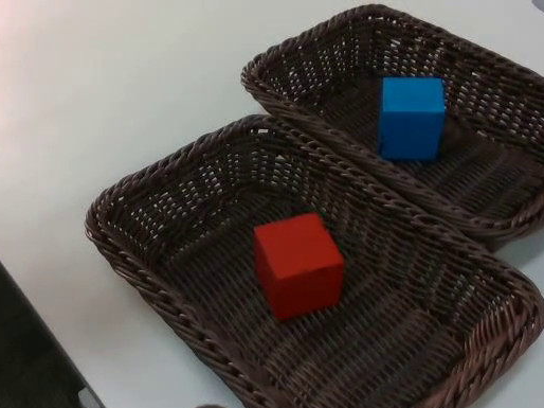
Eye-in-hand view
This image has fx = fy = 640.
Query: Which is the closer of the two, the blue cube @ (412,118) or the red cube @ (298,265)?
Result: the red cube
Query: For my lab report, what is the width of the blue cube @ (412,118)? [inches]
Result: My estimate is 2.0 in.
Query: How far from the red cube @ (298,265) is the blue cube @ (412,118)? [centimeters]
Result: Around 18.7 cm.
